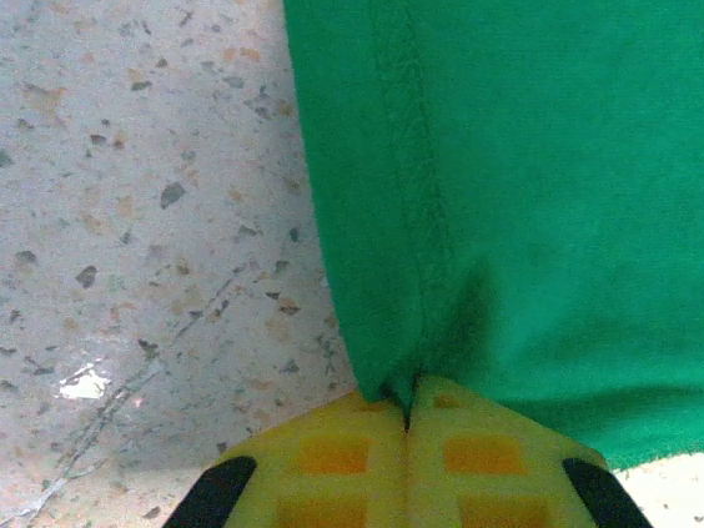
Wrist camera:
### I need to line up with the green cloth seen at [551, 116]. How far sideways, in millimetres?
26 mm to the right

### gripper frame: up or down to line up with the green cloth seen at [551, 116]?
up

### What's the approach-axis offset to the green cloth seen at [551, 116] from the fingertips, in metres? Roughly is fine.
0.02 m

